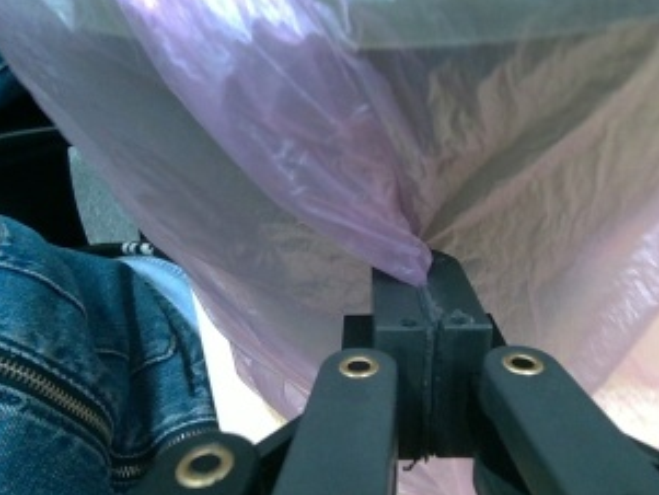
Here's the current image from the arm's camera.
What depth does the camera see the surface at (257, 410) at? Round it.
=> Depth: 23 centimetres.
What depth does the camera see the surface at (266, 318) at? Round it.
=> Depth: 15 centimetres.
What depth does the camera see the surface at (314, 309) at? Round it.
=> Depth: 14 centimetres.
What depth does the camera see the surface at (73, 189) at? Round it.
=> Depth: 46 centimetres.
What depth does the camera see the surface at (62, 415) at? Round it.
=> Depth: 20 centimetres.
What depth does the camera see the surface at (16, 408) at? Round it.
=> Depth: 19 centimetres.
